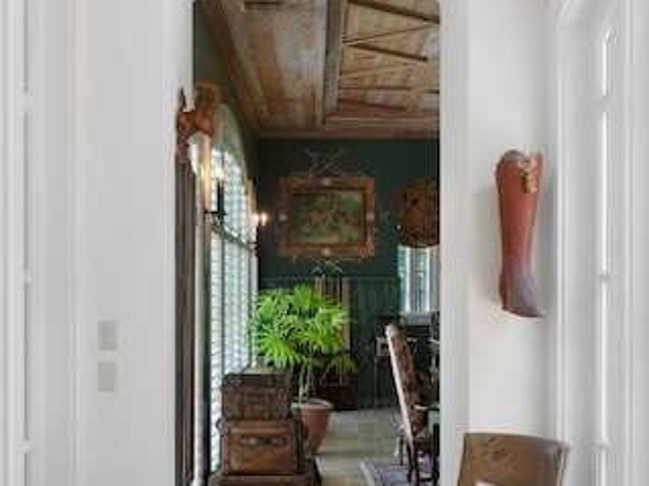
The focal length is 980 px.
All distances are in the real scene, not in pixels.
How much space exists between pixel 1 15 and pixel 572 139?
212cm

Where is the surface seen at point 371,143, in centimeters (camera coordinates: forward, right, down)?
(1177, 56, -118)

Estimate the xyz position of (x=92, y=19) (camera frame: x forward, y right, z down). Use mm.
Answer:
(3800, -885, -852)

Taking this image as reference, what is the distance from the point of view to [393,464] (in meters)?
7.87

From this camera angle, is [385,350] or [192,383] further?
[385,350]

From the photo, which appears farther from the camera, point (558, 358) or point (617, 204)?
point (558, 358)

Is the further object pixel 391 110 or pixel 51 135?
pixel 391 110

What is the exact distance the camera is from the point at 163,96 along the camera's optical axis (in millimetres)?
3824

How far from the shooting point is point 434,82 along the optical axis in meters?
9.06

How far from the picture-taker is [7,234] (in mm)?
2432

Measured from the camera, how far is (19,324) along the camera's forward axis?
2.54 meters

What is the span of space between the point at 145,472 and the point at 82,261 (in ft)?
2.75

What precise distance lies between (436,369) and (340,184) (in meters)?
3.57

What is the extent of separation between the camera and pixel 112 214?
3769 millimetres

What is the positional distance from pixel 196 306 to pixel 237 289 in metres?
3.78

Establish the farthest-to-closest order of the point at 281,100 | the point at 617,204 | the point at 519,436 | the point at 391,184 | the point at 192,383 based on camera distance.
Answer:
the point at 391,184, the point at 281,100, the point at 192,383, the point at 519,436, the point at 617,204

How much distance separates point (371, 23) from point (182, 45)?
280 cm

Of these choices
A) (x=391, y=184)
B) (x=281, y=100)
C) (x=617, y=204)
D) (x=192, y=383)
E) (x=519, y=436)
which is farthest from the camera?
(x=391, y=184)

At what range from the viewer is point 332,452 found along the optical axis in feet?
28.2

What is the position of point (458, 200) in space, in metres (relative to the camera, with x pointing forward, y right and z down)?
(4.08, 0.55, -0.18)

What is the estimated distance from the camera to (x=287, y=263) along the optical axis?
11727mm

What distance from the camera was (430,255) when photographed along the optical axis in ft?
39.9

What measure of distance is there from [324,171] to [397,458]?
445cm
